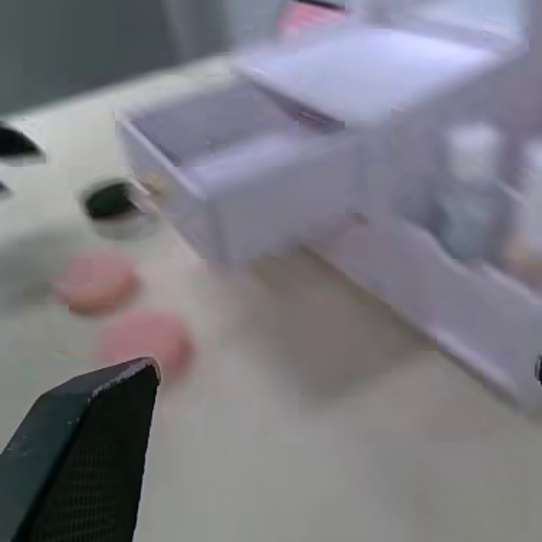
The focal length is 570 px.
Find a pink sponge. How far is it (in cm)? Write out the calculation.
Pixel: (95, 283)
Edges: (60, 301), (133, 264)
Size in the image = sqrt((133 - 60)^2 + (301 - 264)^2) = 82 px
Actual size: about 5.7 cm
Distance from the camera = focal length * actual size / size in the image = 570 * 5.7 / 82 = 39.6 cm
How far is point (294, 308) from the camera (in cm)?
37.4
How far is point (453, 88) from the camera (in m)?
0.307
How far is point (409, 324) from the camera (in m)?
0.351
